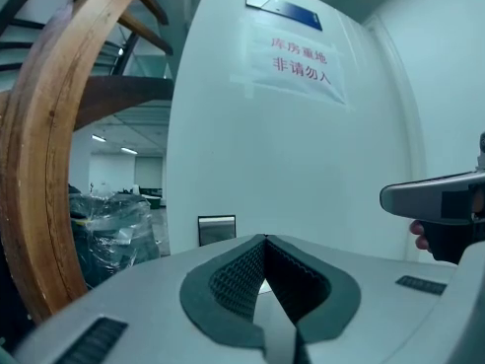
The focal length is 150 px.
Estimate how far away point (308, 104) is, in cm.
34.5
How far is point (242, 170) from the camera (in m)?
0.280
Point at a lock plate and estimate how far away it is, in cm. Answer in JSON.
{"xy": [216, 229], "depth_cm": 24.8}
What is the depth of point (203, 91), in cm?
26.8
